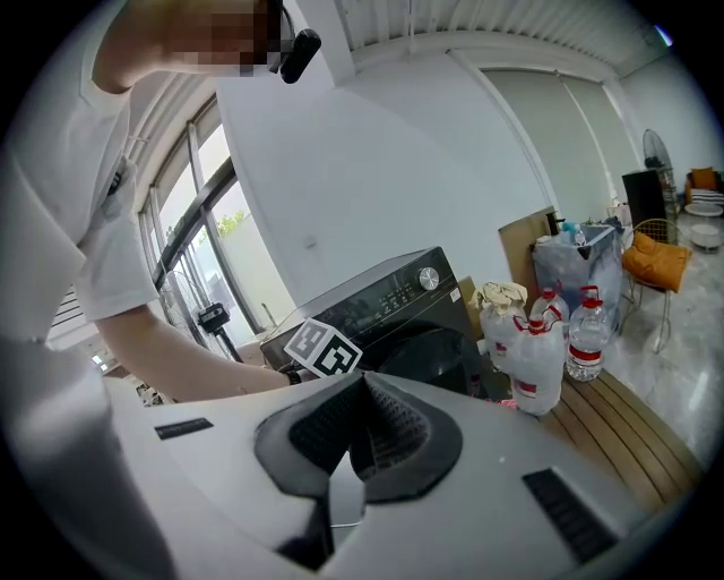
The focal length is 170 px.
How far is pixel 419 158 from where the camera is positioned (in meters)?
1.011

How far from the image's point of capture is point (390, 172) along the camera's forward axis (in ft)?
3.505

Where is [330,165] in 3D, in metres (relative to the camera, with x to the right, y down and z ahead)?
(-0.249, -0.909, 1.112)

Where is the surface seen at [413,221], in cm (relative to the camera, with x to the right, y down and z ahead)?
(34.8, -46.1, 113.2)

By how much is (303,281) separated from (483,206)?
151.8 cm

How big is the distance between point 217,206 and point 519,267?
10.646 ft

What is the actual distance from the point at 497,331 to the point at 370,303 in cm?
80.6

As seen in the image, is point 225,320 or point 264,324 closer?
point 225,320

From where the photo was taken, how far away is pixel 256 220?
1.301 meters

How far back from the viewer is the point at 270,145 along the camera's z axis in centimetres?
112.1

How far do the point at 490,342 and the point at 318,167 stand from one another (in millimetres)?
1706

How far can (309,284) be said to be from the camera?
137.7 cm

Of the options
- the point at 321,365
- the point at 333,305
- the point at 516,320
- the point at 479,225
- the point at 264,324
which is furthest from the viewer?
the point at 264,324

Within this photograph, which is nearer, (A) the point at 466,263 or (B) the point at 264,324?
(A) the point at 466,263

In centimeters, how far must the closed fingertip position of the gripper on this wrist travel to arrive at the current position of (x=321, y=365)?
11.8

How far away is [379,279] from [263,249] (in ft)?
5.553

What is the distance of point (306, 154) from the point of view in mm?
1110

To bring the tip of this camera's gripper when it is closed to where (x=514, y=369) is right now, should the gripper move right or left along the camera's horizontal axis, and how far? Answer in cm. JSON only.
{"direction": "right", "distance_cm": 69.3}

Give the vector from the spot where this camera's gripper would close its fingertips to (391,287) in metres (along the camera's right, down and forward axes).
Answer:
(0.080, -0.052, 0.333)

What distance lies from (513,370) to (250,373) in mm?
975

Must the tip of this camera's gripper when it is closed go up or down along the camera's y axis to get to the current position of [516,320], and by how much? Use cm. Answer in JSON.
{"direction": "down", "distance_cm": 8.9}

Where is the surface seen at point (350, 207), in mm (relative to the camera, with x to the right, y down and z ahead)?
(-102, -576, 1174)

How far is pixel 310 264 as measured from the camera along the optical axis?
1.332 meters

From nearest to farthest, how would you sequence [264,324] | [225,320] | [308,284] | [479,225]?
[225,320]
[479,225]
[308,284]
[264,324]

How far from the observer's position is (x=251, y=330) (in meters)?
1.899

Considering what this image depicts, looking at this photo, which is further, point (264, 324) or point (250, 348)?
point (264, 324)

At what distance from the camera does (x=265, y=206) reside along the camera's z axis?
1.269 m
